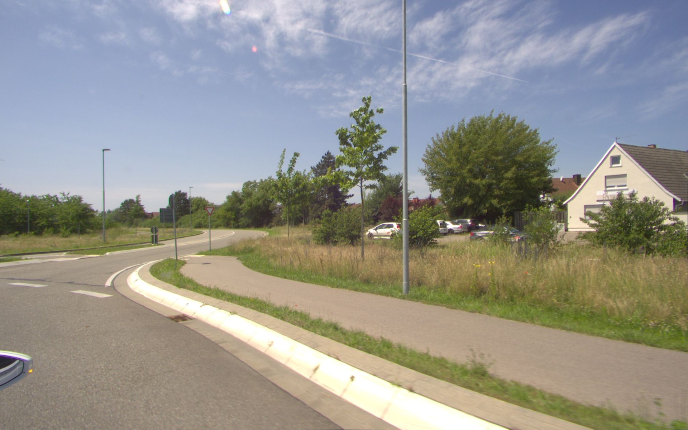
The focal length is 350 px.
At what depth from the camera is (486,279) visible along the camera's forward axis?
7.43 m

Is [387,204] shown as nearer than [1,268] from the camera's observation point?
No

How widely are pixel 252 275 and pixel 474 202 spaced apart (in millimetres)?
32918

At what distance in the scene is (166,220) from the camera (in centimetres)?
7635

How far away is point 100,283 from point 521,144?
139 ft

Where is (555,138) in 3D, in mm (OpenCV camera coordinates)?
(23208, -8781, 38739)

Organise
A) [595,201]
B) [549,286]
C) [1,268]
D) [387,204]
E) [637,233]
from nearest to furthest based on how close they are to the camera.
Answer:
[549,286] → [637,233] → [1,268] → [595,201] → [387,204]

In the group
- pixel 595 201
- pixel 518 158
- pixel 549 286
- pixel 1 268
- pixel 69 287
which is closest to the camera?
pixel 549 286

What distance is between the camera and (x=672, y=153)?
35973 millimetres

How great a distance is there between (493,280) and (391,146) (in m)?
7.23

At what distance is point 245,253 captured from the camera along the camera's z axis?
20.4 meters

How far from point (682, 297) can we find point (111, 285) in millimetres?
12128

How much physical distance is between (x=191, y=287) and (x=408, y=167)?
5694mm

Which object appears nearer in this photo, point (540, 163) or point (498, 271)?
point (498, 271)

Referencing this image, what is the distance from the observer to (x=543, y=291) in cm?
646

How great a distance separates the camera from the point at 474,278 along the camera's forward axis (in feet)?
25.1

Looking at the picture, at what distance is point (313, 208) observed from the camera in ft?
229

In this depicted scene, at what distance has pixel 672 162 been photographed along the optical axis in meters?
34.5

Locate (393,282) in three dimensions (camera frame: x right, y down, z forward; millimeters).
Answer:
(1254, 1488, 8993)

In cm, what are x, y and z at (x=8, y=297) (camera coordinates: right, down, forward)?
(-734, 159, 769)

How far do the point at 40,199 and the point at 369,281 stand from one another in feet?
221

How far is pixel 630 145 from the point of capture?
1330 inches

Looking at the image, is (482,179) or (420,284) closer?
(420,284)
